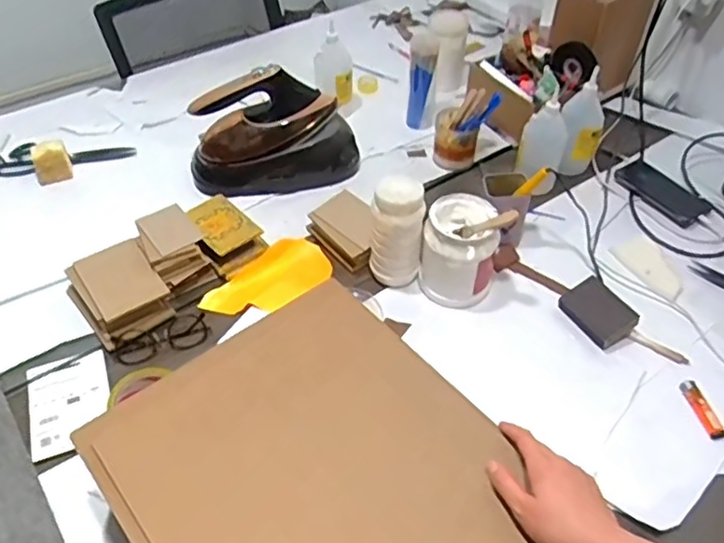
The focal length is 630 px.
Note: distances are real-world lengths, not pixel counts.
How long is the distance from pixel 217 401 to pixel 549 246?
2.174 feet

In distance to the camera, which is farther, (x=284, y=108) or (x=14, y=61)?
(x=14, y=61)

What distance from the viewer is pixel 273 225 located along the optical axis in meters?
1.104

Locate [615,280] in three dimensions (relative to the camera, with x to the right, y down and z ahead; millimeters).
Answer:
(413, 14, 1021)

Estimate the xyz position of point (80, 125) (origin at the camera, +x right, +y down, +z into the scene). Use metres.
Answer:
(-0.569, -0.295, 1.279)

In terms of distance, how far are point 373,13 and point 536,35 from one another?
0.501 meters

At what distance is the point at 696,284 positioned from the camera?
1.030 metres

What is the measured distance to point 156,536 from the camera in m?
0.583

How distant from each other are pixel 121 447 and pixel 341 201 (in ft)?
1.874

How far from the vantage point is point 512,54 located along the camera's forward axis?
1.326 m

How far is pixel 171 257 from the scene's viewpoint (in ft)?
3.148

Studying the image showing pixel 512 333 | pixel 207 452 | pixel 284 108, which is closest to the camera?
pixel 207 452

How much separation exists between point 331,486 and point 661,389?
53.4 centimetres

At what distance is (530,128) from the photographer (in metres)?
1.139

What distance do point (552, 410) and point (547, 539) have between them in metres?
0.384

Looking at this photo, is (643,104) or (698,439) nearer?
(698,439)

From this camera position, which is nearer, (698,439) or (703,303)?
(698,439)

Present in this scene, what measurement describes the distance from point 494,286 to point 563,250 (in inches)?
6.13

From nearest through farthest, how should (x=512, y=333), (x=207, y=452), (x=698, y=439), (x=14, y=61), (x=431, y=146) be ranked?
(x=207, y=452), (x=698, y=439), (x=512, y=333), (x=431, y=146), (x=14, y=61)

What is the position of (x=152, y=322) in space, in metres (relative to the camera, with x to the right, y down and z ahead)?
(-0.309, 0.075, 0.933)

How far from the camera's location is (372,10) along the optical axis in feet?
5.555

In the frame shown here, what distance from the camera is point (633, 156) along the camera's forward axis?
1241mm

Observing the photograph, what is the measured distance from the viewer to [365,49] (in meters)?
1.571
